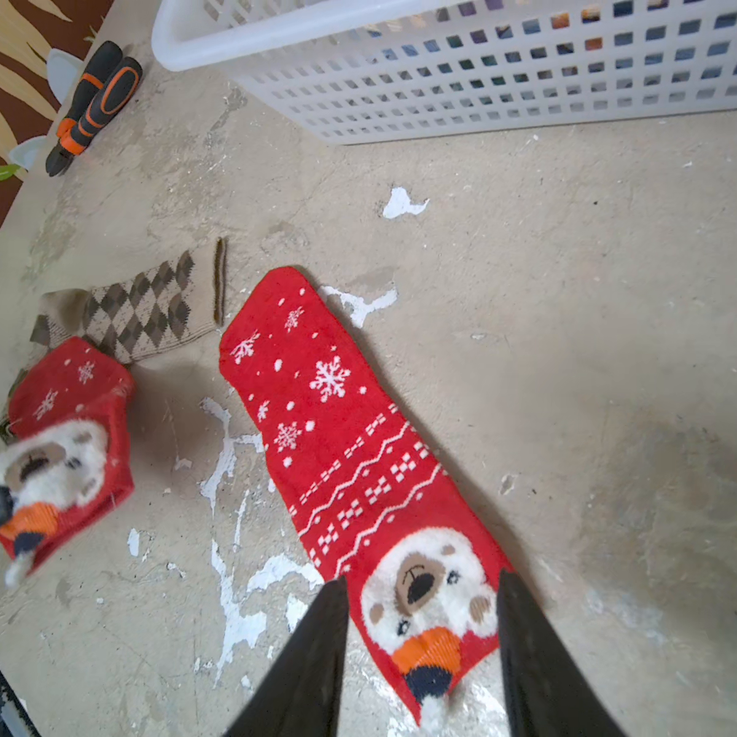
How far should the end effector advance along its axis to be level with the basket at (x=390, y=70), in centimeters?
approximately 17.2 centimeters
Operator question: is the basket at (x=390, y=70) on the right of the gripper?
nope
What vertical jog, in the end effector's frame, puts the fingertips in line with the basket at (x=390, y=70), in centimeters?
up by 11.8 centimeters
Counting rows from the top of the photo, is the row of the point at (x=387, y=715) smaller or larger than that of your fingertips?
larger
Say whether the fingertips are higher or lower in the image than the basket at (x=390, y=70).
lower
